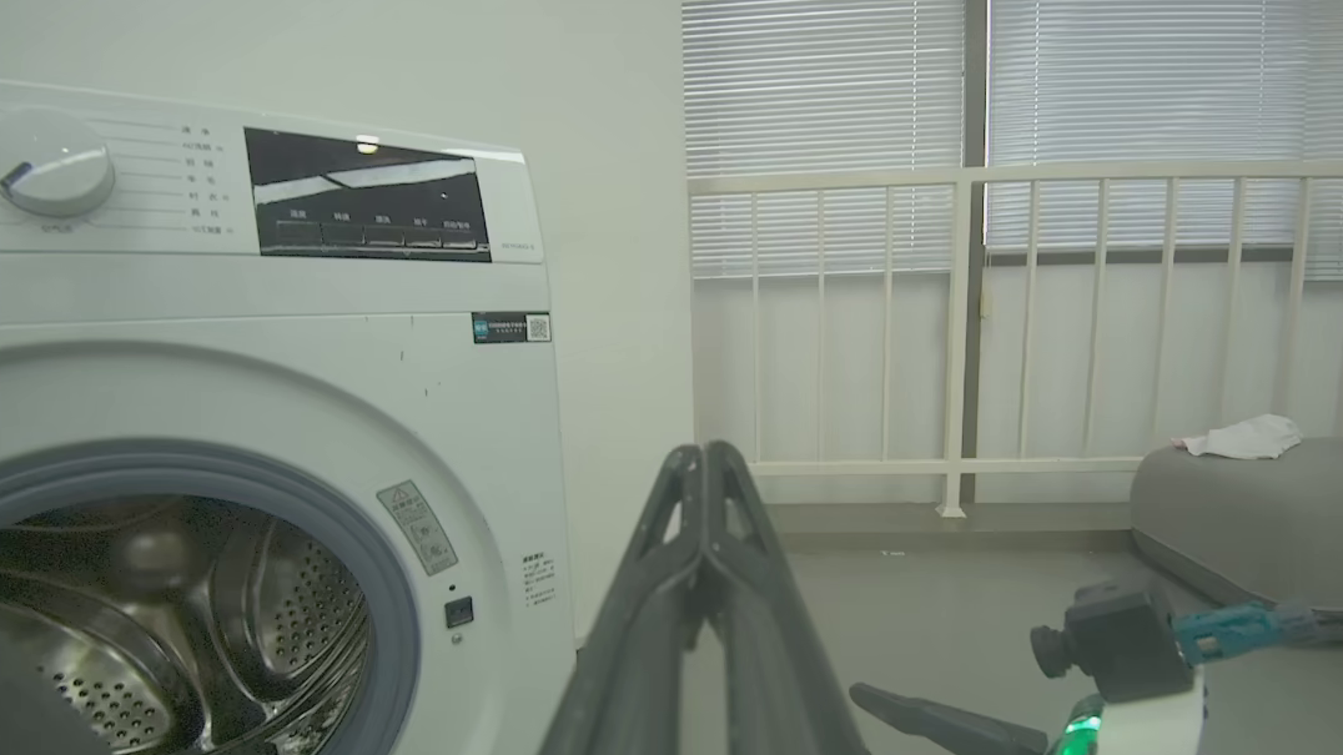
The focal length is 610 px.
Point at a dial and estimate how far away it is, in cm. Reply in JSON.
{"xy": [51, 175], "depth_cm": 30.8}
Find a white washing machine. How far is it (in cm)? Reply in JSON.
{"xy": [246, 483], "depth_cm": 39.5}
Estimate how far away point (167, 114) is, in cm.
34.8
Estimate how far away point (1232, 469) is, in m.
1.335
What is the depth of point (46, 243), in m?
0.314
